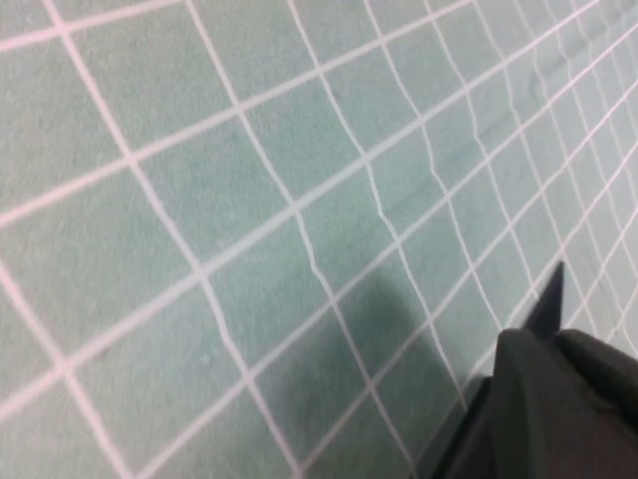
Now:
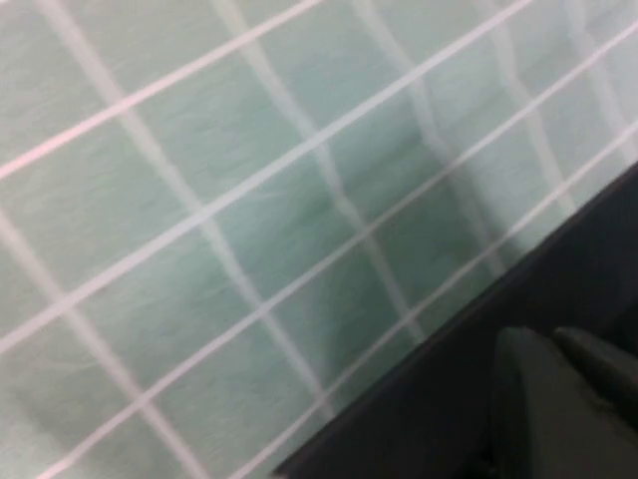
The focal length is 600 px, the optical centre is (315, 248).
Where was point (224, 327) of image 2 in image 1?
[216, 395]
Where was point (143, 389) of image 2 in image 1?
[135, 469]
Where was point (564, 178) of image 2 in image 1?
[471, 261]
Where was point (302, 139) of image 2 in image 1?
[283, 206]
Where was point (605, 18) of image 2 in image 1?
[486, 132]
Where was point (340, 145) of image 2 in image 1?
[313, 215]
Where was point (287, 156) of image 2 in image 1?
[272, 221]
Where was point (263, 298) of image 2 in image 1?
[249, 365]
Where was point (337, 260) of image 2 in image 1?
[312, 326]
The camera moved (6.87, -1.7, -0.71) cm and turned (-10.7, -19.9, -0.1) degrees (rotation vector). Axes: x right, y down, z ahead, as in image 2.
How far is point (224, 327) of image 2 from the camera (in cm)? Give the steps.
Same point in image 1: (216, 395)
Lens distortion: small
Without the rotation = (216, 395) rotated by (10.7, 19.9, 0.1) degrees = (427, 279)
Shift in x = 427 - 224 = 203 px
Pixels from centre = 427 - 315 = 112 px
Depth = (focal length · move right - pixels from centre · move ahead) / shift = (600 · 6.87 - 112 · (-0.71)) / 203 = (4122 - (-79.52)) / 203 = 4201.52 / 203 = 20.7 cm
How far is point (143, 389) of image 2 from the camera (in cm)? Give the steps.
Same point in image 1: (135, 469)
Lens distortion: small
Without the rotation = (135, 469) rotated by (10.7, 19.9, 0.1) degrees = (352, 342)
Shift in x = 352 - 143 = 209 px
Pixels from centre = 352 - 315 = 37 px
Depth = (focal length · move right - pixels from centre · move ahead) / shift = (600 · 6.87 - 37 · (-0.71)) / 209 = (4122 - (-26.27)) / 209 = 4148.27 / 209 = 19.8 cm
